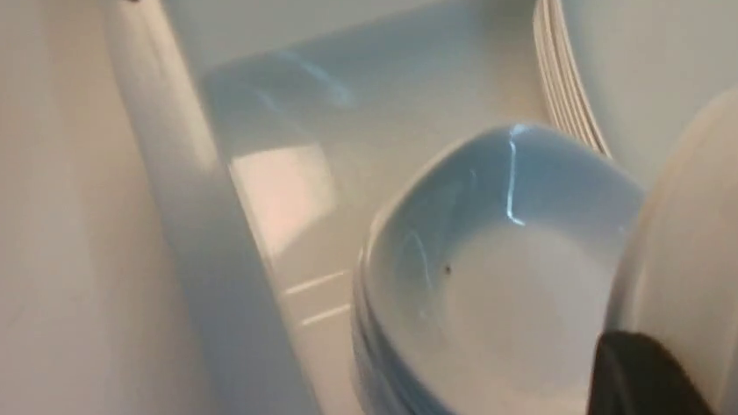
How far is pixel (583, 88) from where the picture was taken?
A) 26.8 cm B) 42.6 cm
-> B
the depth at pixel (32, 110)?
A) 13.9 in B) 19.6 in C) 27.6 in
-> B
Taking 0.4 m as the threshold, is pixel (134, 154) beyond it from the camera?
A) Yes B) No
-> A
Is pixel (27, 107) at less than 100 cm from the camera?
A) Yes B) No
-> A
